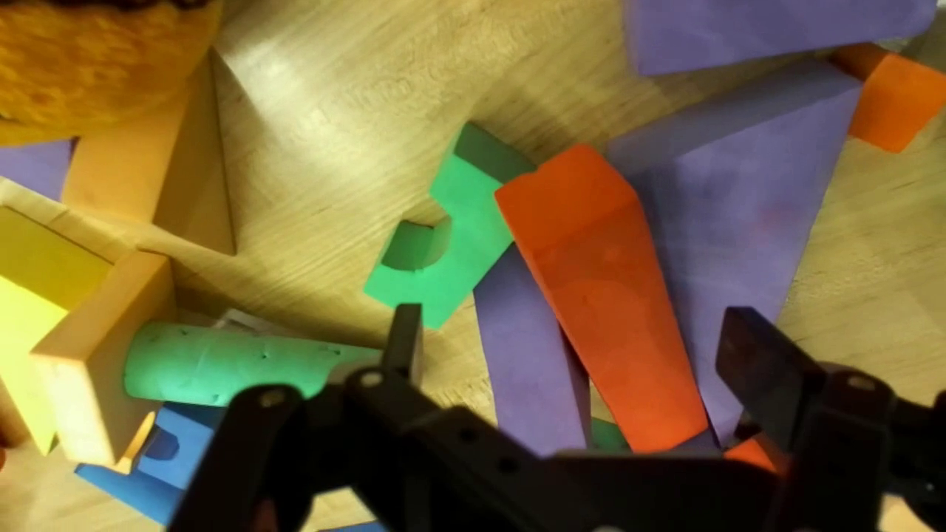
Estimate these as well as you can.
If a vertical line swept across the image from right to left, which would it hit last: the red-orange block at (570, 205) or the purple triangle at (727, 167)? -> The red-orange block
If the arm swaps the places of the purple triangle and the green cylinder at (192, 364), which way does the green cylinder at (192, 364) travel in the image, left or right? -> Right
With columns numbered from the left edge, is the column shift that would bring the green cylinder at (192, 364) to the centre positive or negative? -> Positive
